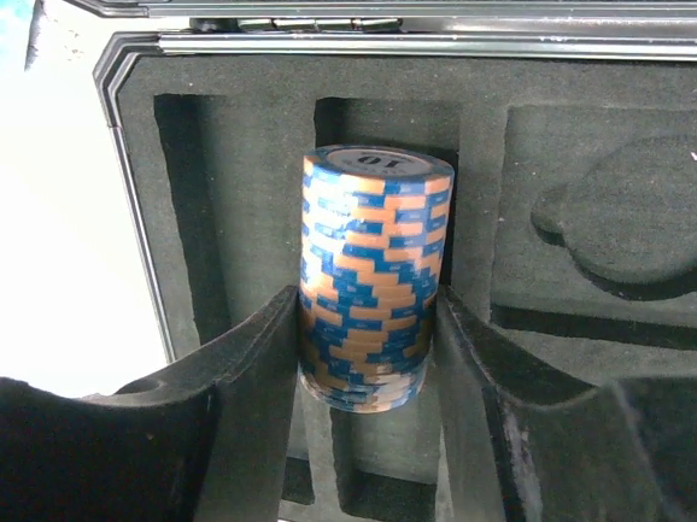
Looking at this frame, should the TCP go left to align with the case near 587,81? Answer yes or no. no
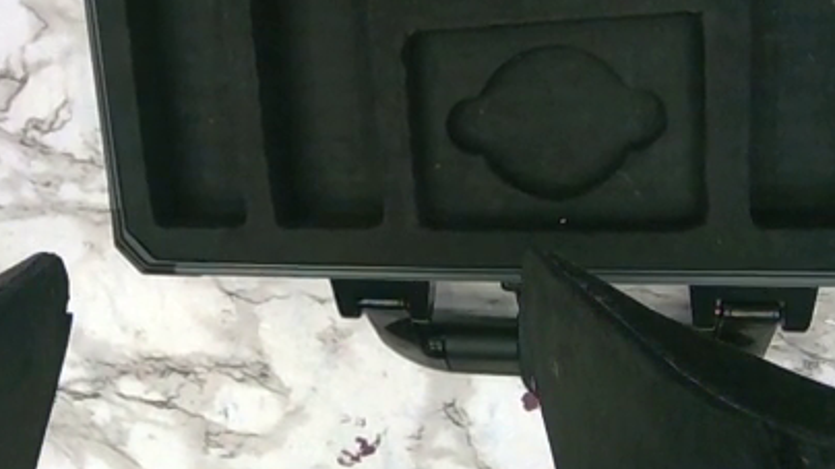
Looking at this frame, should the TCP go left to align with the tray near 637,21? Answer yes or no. no
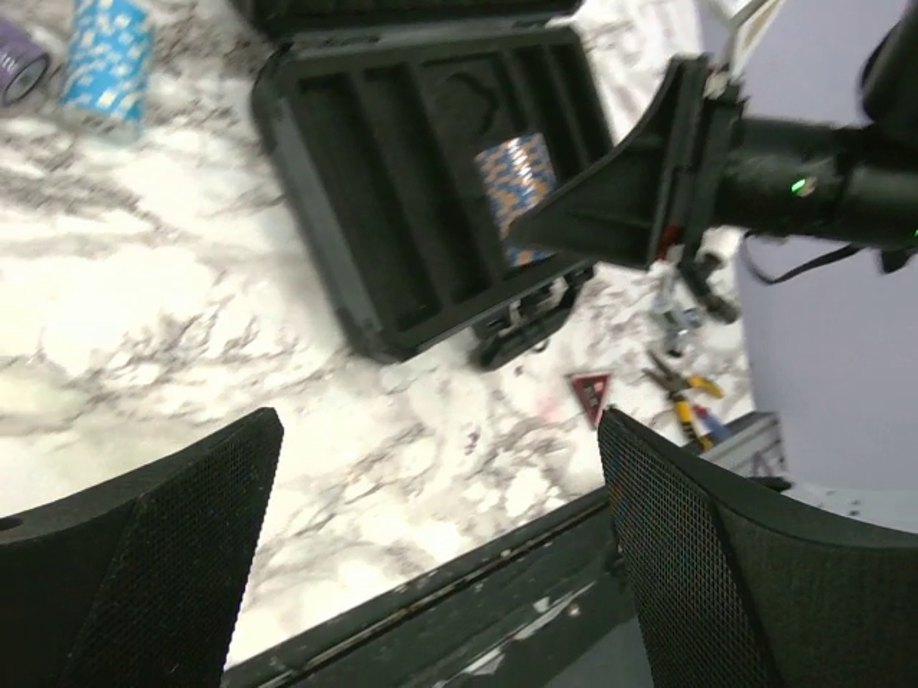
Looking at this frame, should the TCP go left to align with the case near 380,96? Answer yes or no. yes
